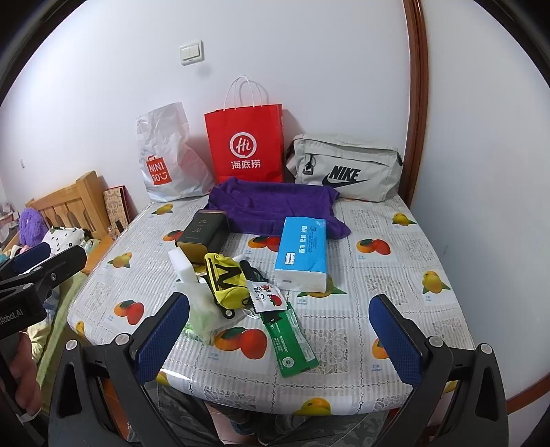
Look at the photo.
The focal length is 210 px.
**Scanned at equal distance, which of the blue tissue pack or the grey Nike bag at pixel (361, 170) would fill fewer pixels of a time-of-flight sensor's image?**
The blue tissue pack

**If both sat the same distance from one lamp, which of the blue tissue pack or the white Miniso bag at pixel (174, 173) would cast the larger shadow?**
The white Miniso bag

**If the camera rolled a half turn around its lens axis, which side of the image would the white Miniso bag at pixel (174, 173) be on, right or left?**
Right

